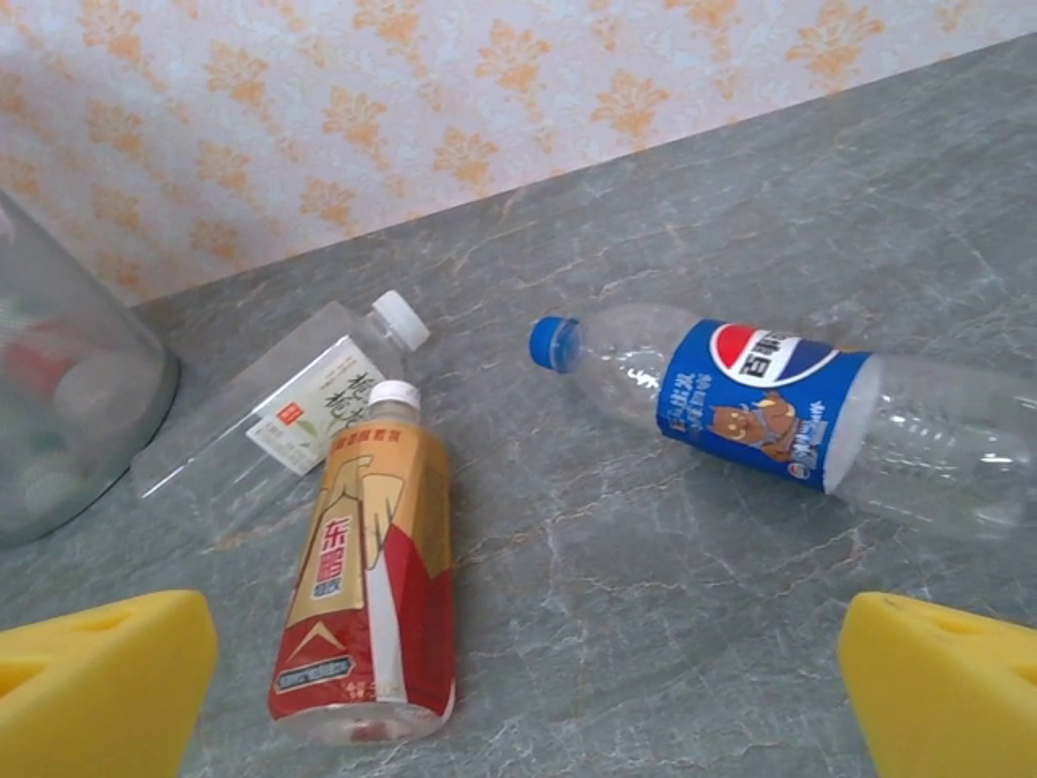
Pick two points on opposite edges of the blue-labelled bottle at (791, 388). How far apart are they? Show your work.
Physical span ≈ 5.9 cm
Opposite edges: (774, 474), (802, 337)
Span in the image = √((802 − 774)² + (474 − 337)²) = 140 px
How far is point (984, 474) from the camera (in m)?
0.215
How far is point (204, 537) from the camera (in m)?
0.417
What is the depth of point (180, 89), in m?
0.515
